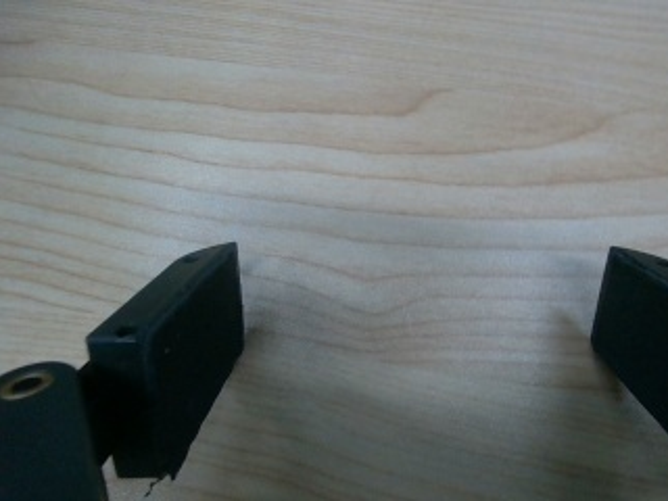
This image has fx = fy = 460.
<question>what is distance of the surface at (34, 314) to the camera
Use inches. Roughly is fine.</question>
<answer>Depth: 4 in.</answer>
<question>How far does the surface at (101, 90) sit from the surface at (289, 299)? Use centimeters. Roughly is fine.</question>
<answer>I'd say 9 cm.</answer>
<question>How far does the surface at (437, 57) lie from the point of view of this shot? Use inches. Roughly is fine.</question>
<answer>Close to 6 in.</answer>
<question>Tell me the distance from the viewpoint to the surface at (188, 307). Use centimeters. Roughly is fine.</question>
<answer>I'd say 7 cm.</answer>
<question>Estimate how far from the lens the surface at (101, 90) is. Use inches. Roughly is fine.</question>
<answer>Depth: 6 in.</answer>
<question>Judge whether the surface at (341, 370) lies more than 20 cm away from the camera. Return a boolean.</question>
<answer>False</answer>
